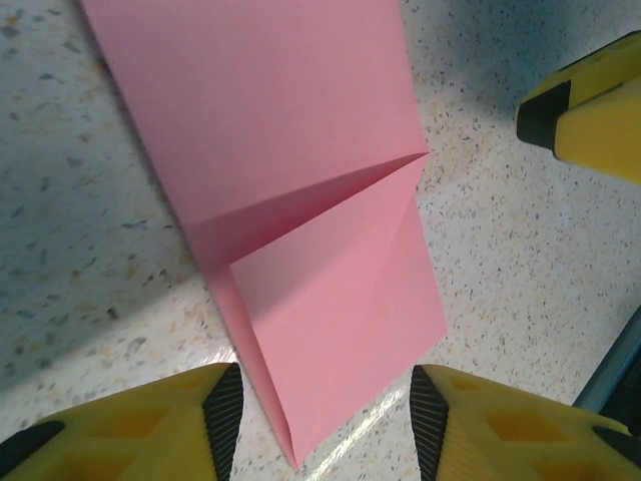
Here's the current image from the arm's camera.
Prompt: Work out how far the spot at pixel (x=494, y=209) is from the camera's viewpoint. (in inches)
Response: 8.2 inches.

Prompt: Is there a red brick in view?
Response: No.

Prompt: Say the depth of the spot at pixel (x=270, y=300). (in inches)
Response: 5.5 inches.

